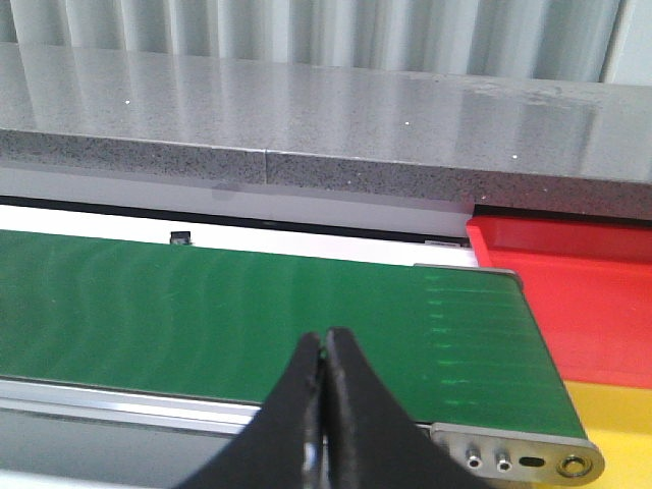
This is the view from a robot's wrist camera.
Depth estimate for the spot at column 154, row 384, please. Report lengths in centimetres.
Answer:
26.0 cm
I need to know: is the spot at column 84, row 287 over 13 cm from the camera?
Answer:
yes
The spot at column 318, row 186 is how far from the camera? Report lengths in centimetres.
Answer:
53.1 cm
